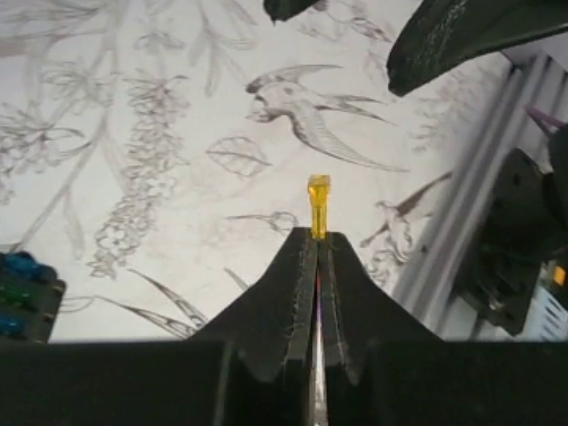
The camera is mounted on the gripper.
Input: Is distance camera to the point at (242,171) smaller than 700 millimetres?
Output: yep
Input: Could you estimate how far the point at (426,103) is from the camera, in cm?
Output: 58.8 centimetres
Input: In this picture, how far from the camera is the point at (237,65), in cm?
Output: 49.4 centimetres
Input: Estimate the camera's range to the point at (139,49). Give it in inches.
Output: 17.9 inches
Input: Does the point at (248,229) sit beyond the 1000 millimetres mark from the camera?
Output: nope
